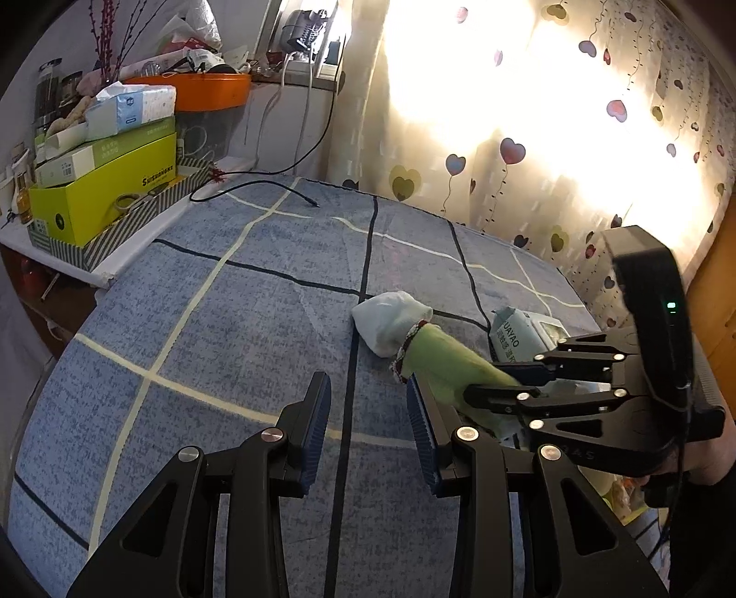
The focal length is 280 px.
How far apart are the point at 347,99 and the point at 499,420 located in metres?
0.537

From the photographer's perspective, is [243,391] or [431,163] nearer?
[243,391]

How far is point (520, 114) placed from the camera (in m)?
0.462

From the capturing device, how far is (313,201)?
0.448 m

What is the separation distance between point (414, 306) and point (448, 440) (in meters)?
0.177

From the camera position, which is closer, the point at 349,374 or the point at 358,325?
the point at 349,374

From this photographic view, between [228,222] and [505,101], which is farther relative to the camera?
[505,101]

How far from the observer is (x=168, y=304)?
22.5cm

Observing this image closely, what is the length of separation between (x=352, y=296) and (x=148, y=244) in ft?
0.883

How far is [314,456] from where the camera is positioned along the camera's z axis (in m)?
0.078

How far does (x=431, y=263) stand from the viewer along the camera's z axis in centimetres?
41.3

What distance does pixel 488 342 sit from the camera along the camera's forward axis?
0.312 m

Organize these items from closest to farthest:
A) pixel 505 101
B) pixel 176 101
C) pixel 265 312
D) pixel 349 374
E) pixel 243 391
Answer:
pixel 243 391 < pixel 349 374 < pixel 265 312 < pixel 176 101 < pixel 505 101

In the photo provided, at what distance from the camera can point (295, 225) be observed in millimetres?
378

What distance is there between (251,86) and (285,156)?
0.206 metres

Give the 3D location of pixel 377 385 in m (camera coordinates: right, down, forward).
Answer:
(0.010, 0.065, 0.236)

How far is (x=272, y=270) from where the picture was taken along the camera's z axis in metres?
0.300

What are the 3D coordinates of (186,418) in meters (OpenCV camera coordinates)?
(-0.130, 0.079, 0.163)

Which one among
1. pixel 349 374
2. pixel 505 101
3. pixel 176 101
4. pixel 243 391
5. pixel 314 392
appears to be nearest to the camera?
pixel 314 392

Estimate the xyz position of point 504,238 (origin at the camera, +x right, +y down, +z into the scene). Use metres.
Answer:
(0.359, -0.183, 0.652)

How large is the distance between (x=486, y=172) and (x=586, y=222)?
12.58 inches

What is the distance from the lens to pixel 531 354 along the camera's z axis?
0.254 metres

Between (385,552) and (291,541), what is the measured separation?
0.062m
